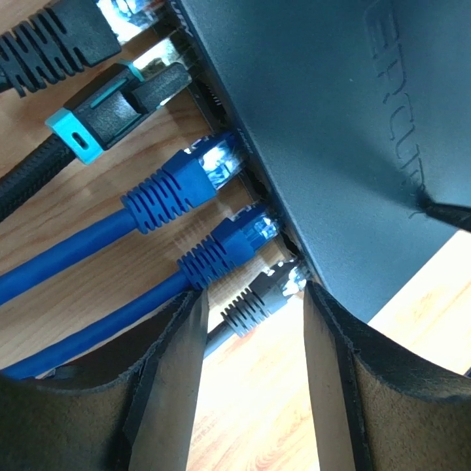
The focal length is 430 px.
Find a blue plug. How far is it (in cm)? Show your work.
Position in the image: (176, 187)
Endpoints: (129, 211), (238, 151)
Apparent size = sqrt((238 - 129)^2 + (211 - 151)^2) = 124 px
Actual size: about 3.2 cm
Depth = focal length * actual size / apparent size = 430 * 3.2 / 124 = 11.1 cm
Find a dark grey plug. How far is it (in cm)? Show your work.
Position in the image: (258, 305)
Endpoints: (252, 282), (278, 310)
Apparent size = sqrt((278 - 252)^2 + (310 - 282)^2) = 38 px
Actual size: about 1.4 cm
Depth = focal length * actual size / apparent size = 430 * 1.4 / 38 = 15.8 cm
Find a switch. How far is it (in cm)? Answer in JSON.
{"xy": [352, 118], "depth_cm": 12.4}
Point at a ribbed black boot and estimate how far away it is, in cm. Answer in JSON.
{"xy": [43, 44], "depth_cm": 8.0}
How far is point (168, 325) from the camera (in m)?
0.101
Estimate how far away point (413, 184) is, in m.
0.156
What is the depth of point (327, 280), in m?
0.151
